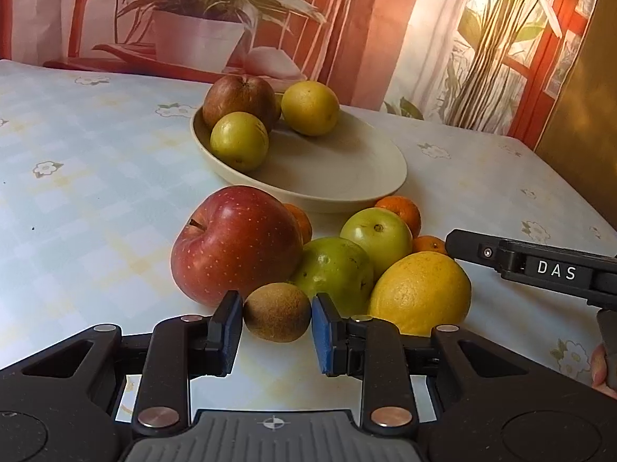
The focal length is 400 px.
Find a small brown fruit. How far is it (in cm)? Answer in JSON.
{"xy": [277, 311], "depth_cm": 14.1}
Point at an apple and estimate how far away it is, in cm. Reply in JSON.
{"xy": [239, 242], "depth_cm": 18.0}
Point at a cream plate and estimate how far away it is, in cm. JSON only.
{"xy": [342, 170], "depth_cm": 35.8}
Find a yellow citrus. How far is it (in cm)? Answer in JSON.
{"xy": [424, 292], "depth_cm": 18.8}
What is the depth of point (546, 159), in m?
0.71
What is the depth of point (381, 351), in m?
0.09
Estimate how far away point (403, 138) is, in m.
0.47
